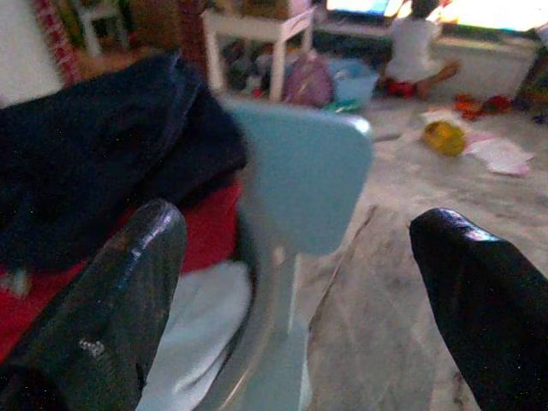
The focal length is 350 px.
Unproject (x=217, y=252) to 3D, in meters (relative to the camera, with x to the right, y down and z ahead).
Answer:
(-0.051, 0.044, 0.314)

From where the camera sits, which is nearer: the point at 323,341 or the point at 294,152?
the point at 294,152

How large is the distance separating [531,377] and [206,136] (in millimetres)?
306

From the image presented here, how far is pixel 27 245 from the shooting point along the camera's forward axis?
23.8 cm

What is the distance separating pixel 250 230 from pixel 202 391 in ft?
0.47

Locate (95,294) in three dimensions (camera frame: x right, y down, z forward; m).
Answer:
(-0.031, 0.016, 0.060)

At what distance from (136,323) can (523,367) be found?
71mm

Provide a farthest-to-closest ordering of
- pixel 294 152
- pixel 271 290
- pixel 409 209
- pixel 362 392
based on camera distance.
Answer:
pixel 409 209
pixel 362 392
pixel 294 152
pixel 271 290

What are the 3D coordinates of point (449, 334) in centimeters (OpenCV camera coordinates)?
(4.3, 3.2, 8.4)

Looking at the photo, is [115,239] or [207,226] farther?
[207,226]

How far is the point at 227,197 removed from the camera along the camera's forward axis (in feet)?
1.08

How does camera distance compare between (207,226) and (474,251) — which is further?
(207,226)

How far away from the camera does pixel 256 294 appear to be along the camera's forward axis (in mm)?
257

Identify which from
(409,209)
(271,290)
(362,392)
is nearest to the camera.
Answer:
(271,290)

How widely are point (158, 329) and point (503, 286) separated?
0.07m

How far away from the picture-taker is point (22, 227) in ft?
0.78

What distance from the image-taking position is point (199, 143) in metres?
0.33

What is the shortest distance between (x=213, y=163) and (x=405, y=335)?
31.13 inches

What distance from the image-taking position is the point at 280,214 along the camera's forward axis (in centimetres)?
43.3

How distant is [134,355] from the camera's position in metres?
0.07

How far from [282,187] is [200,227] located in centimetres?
13.1

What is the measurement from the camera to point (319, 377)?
32.02 inches

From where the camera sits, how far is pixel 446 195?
1.31 m
